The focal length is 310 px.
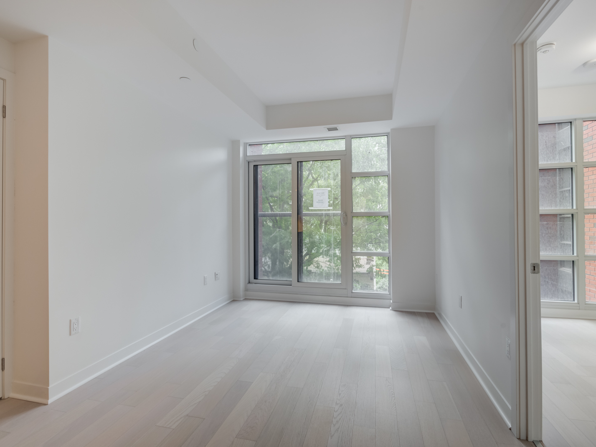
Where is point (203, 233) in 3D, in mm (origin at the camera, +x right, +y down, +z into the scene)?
(-1200, 130, 3912)

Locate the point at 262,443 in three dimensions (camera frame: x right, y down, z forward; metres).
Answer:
(-0.19, 1.17, 1.64)

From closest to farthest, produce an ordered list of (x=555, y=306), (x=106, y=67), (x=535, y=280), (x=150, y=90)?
1. (x=535, y=280)
2. (x=106, y=67)
3. (x=150, y=90)
4. (x=555, y=306)

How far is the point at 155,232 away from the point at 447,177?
10.2 ft

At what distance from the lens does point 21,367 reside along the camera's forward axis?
2.10 m

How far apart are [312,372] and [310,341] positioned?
2.03ft

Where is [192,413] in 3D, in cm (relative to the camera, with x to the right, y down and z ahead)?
(-65, 118, 191)

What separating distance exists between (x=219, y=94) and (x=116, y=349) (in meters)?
2.45

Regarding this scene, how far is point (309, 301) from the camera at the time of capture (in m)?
4.57

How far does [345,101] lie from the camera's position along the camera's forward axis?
3.87 m

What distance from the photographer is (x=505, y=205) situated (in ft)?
6.05

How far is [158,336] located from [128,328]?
430mm

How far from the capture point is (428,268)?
160 inches

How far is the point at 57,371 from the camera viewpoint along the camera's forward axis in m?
2.09

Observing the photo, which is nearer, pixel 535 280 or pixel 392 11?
pixel 535 280

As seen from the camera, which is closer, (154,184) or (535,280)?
(535,280)

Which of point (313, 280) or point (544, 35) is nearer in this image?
point (544, 35)

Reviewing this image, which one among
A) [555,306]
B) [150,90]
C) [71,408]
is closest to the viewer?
[71,408]

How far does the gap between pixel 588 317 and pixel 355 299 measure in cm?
274

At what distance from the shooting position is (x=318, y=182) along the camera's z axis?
464 cm

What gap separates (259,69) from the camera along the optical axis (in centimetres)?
314

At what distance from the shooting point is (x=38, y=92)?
208cm

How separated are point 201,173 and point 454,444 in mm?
3511
